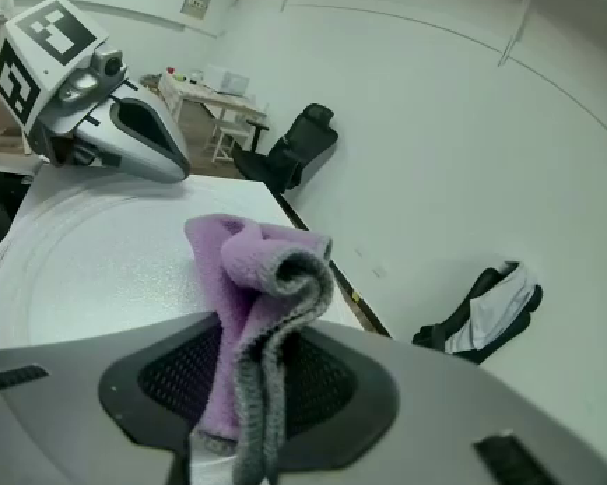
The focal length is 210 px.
Measured in 3D, the distance from the point at (339,276) to the point at (336,39) is 2.3 m.
Measured from the camera, the closer of the point at (175,63) and the point at (339,276) is the point at (339,276).
The real-world distance between the point at (341,83) and the point at (190,83) is approximately 1.6 m.
Out of the point at (294,190) and the point at (438,109), the one further from the camera is the point at (294,190).
The point at (341,83) is at a depth of 1.6 m.
